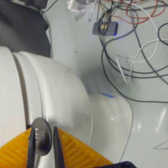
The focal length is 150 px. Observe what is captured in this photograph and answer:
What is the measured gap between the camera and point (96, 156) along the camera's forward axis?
0.321 ft

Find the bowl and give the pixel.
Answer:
[60,95]

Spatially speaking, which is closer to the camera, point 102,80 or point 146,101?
point 146,101

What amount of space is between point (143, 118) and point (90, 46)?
1.315 ft

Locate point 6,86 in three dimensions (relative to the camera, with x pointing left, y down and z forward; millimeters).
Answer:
(82, 5, 144)

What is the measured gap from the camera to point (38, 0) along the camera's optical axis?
92.0 cm

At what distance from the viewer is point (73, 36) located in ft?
2.36

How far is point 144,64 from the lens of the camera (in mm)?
446

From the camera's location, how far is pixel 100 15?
0.59 metres

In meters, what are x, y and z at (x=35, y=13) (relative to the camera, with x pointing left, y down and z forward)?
(0.326, -0.586, 0.916)

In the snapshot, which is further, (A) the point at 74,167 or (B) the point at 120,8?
(B) the point at 120,8

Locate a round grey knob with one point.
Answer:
(42,140)

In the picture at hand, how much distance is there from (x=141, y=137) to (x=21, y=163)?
42.7cm

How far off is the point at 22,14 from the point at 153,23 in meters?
0.82

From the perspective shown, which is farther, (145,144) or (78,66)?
(78,66)

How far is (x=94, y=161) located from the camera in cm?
9.2

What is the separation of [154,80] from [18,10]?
927 mm

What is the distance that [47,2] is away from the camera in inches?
38.05

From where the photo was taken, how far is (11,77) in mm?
154
